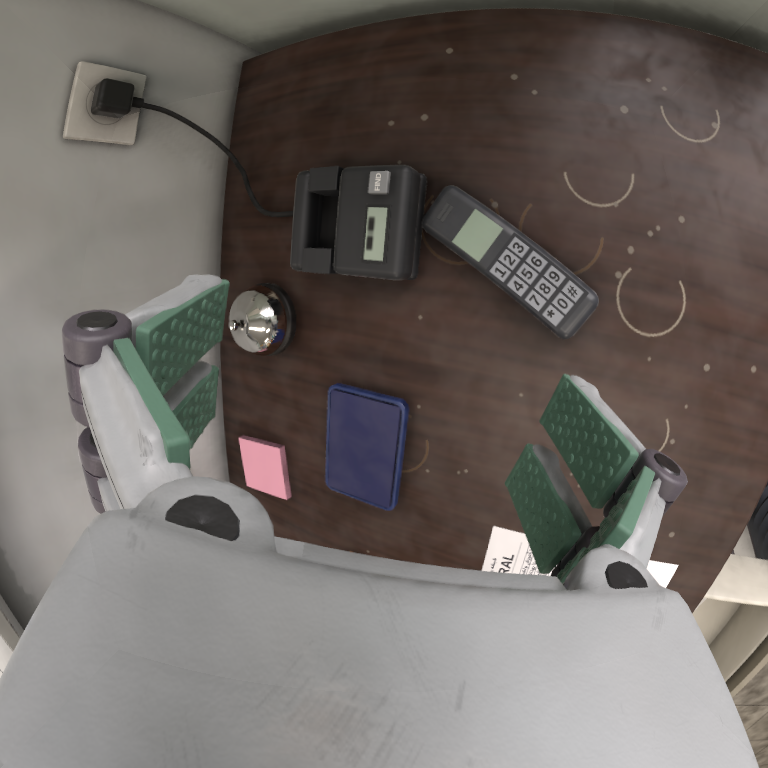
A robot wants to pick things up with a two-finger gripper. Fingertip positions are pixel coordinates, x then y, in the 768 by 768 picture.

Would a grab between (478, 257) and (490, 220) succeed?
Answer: No

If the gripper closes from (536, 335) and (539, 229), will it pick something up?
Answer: Yes

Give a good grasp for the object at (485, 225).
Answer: [[486, 290], [535, 226]]

